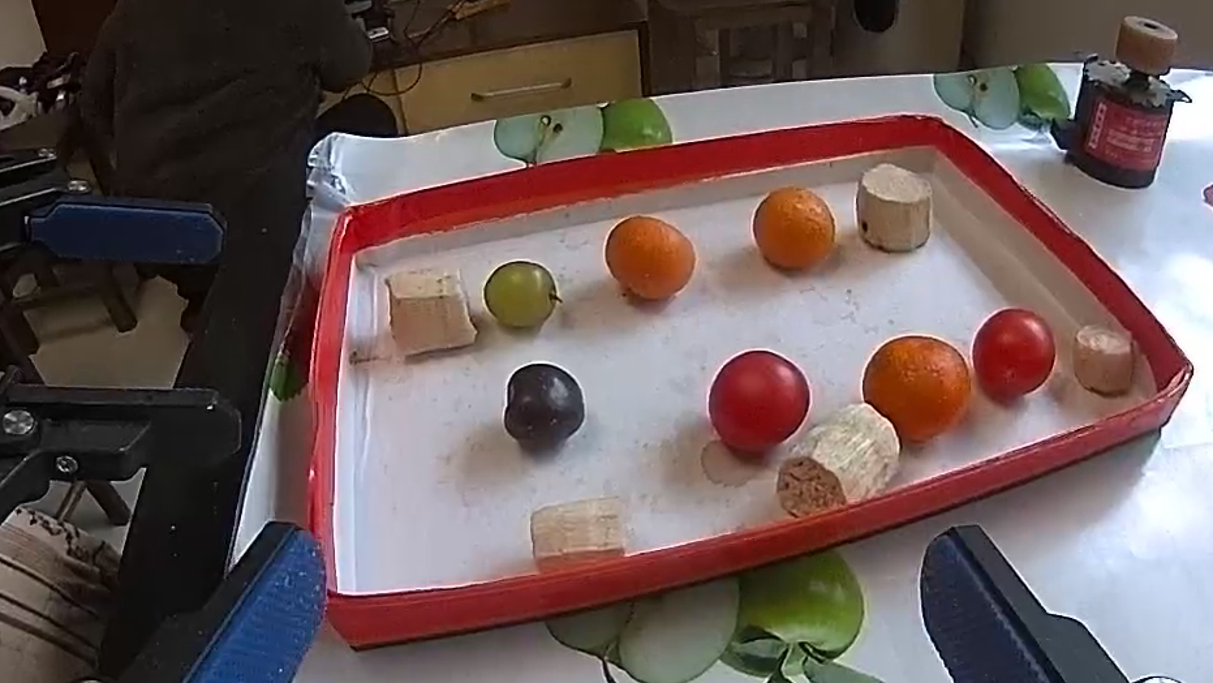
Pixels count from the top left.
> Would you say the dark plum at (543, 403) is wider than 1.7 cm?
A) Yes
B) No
A
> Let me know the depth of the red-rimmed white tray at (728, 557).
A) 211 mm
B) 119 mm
A
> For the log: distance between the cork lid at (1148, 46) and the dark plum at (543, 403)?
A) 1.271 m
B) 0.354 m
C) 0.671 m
B
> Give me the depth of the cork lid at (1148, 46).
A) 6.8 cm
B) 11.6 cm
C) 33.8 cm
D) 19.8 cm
C
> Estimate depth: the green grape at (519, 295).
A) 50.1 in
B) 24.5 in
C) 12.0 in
C
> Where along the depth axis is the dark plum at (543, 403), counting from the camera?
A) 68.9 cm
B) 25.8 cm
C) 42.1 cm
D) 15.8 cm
B
